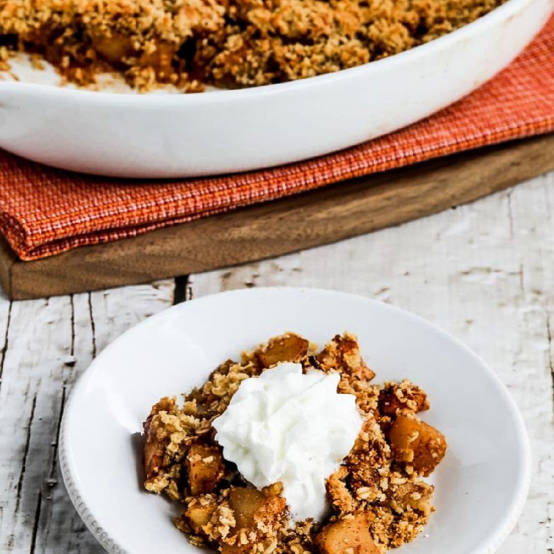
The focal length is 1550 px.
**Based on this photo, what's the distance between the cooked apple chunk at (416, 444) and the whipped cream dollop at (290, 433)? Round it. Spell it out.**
Two inches.

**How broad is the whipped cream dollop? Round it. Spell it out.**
Two inches.

